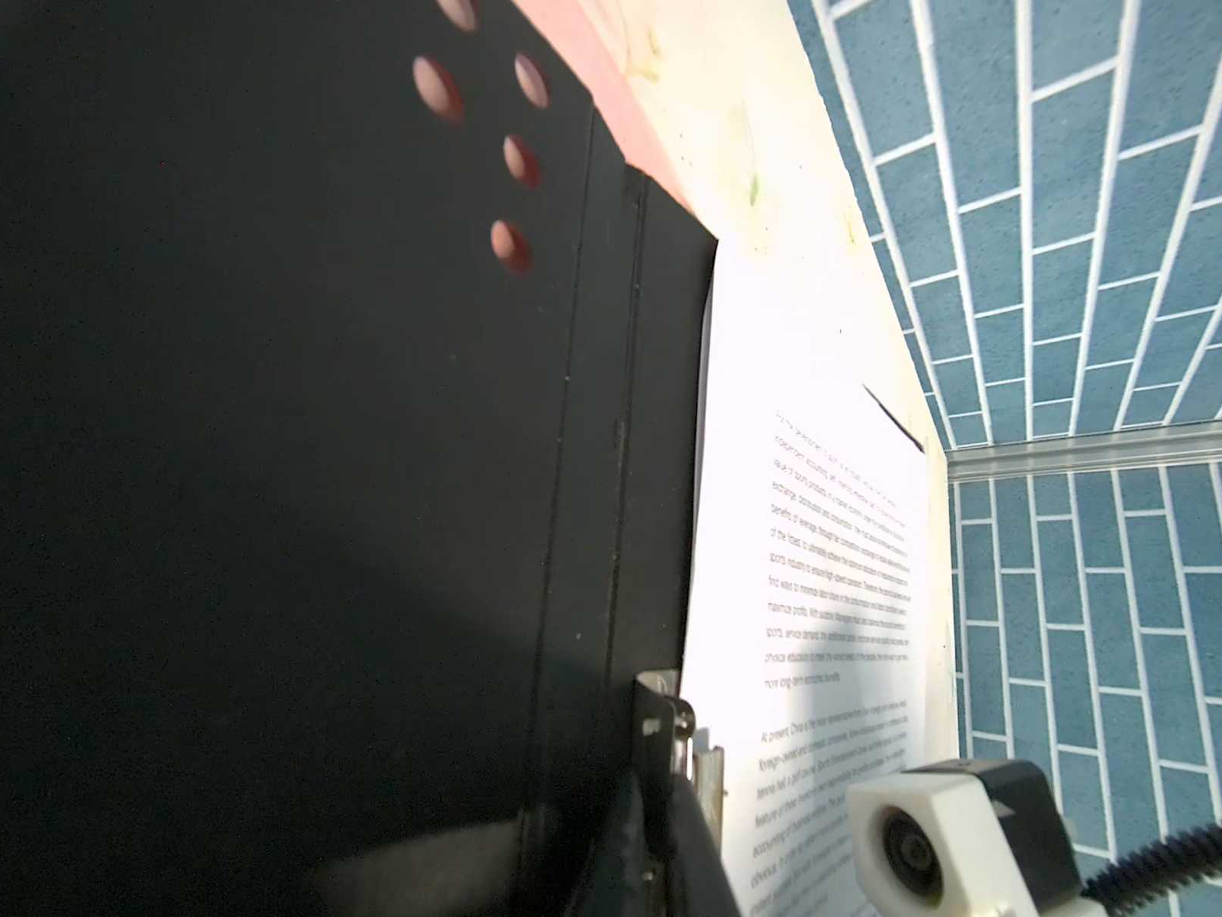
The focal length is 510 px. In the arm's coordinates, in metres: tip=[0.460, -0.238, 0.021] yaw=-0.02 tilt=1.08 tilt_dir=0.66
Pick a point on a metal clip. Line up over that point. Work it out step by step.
Metal clip: at (670, 715)
Spot straight below the gripper: (623, 787)
Gap right in the picture: about 0.003 m
Gap up in the picture: about 0.013 m
Picture right, in the arm's axes = (cos(yaw), sin(yaw)) = (cos(-0.02), sin(-0.02)) = (1.000, -0.020)
Picture up, in the arm's axes = (-sin(yaw), cos(yaw)) = (0.020, 1.000)
Move = gap right * picture right + gap up * picture up = 0.003 * (1.000, -0.020) + 0.013 * (0.020, 1.000) = (0.003, 0.013) m
New position = tip + move = (0.460, -0.238) + (0.003, 0.013) = (0.463, -0.225) m
Length of the move = sqrt(0.003^2 + 0.013^2) = 0.013 m
Lined up to begin with (within 0.02 m)? 0.013 < 0.02, so yes
